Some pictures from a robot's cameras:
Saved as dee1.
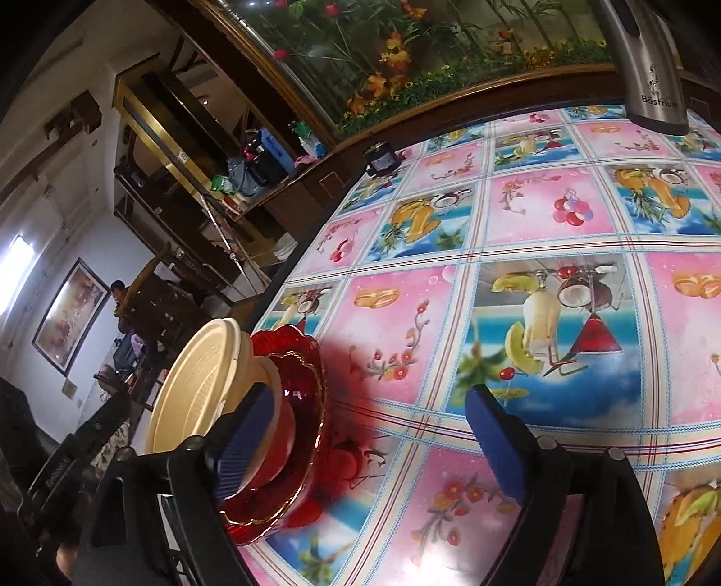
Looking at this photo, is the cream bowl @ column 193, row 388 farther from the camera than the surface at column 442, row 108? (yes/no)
no

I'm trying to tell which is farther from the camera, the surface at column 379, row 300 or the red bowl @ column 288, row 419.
the surface at column 379, row 300

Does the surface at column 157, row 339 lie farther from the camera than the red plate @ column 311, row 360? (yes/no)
yes

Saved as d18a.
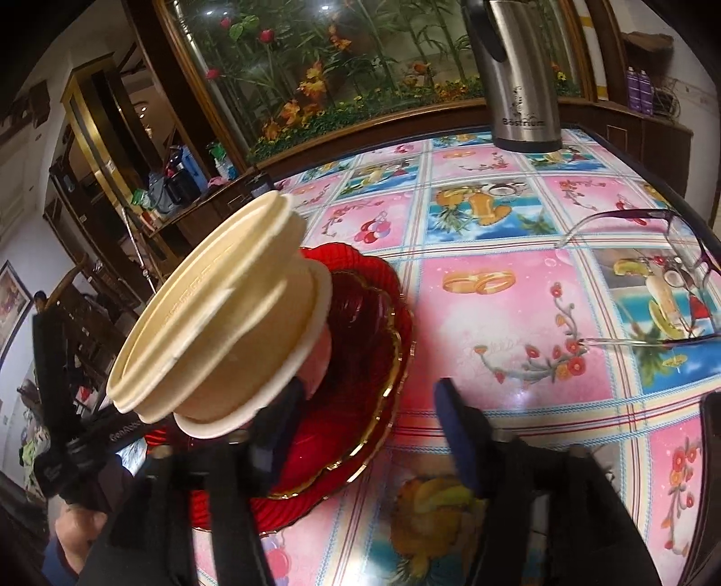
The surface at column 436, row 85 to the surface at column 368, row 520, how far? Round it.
136 cm

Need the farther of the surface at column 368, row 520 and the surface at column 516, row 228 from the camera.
the surface at column 516, row 228

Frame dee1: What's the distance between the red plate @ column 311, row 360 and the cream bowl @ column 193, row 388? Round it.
13 cm

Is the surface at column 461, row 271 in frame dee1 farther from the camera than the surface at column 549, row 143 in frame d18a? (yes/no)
no

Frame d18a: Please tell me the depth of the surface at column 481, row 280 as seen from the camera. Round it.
19 cm

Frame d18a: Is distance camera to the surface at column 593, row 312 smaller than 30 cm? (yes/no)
yes

